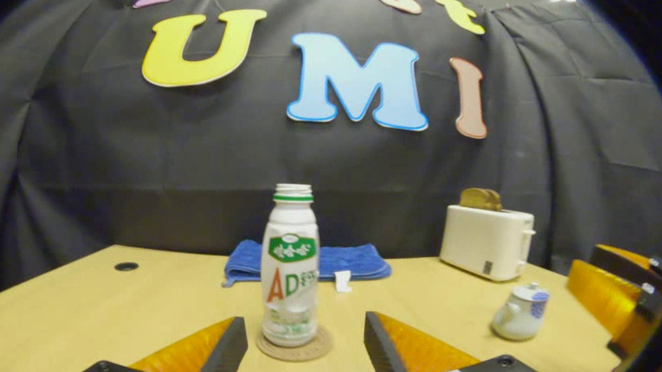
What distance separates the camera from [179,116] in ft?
1.76

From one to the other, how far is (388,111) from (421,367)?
26.74 inches

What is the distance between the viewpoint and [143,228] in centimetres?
52.7

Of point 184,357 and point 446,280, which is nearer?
point 184,357

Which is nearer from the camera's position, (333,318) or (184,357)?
(184,357)

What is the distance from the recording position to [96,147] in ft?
1.52

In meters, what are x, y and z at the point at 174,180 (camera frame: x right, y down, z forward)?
(-0.372, -0.022, 0.534)

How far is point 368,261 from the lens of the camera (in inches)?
21.91

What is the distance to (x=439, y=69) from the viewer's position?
72.0 centimetres

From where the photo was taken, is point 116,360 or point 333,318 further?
point 333,318

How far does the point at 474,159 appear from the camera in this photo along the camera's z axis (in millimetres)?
734

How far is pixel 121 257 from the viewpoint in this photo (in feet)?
1.52

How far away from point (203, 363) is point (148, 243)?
0.64 metres

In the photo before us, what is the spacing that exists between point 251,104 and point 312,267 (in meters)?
0.50

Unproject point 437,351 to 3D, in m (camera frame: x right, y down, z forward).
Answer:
(0.050, 0.080, 0.084)

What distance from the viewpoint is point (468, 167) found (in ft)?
2.39

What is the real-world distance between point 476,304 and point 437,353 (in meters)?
0.38
